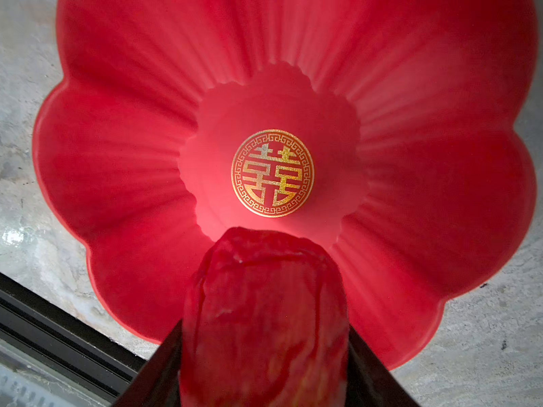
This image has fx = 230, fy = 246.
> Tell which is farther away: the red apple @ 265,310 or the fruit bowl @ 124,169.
fruit bowl
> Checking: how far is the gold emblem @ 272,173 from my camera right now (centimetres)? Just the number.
17.0
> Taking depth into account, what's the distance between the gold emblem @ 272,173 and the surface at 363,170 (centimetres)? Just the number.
6.4
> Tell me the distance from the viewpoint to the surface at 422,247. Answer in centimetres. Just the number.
14.7
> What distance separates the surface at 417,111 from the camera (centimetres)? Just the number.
13.8
